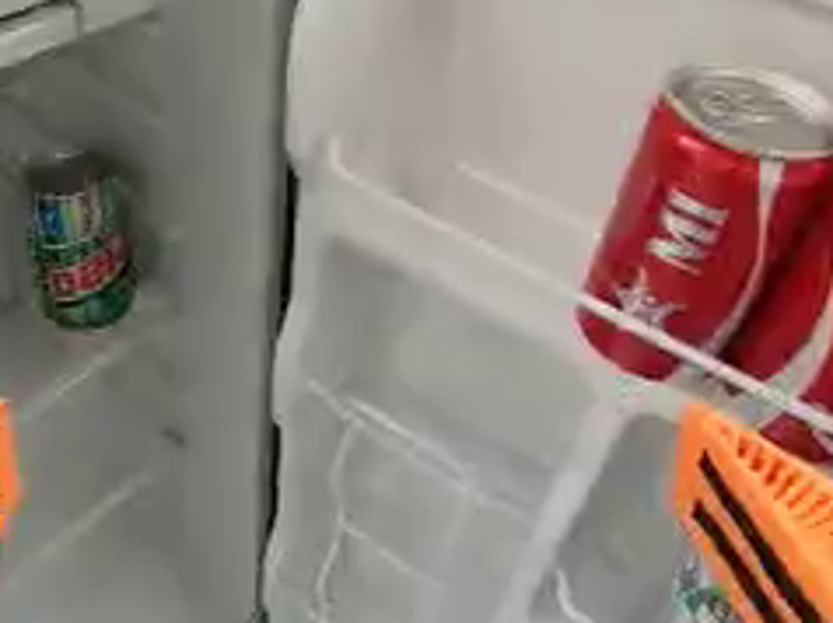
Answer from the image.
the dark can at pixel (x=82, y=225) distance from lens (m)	0.52
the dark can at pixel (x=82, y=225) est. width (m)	0.06
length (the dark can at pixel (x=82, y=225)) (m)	0.12
